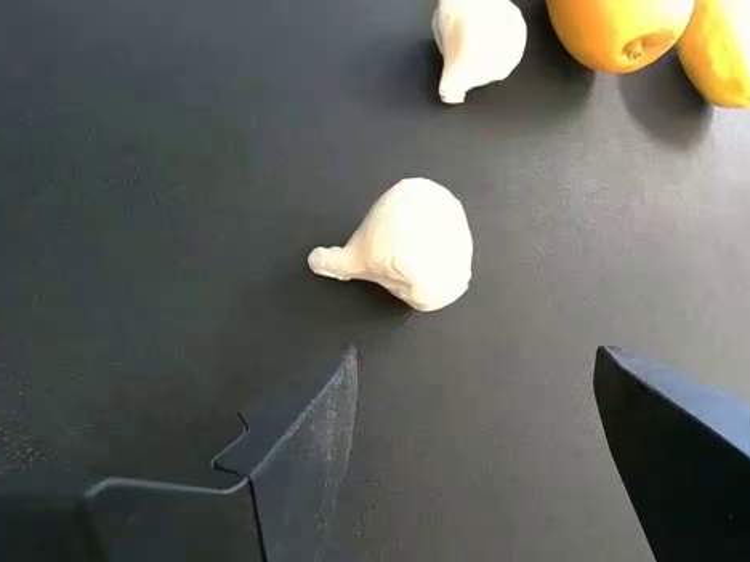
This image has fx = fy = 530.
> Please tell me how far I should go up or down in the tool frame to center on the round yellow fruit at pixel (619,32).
Move the gripper 77 mm up.
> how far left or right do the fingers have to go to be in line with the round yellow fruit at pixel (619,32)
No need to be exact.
About 56 mm to the right.
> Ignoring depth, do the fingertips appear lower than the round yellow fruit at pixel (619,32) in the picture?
Yep.
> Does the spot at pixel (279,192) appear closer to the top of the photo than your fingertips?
Yep.
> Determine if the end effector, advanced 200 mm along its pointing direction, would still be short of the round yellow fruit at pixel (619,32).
nope
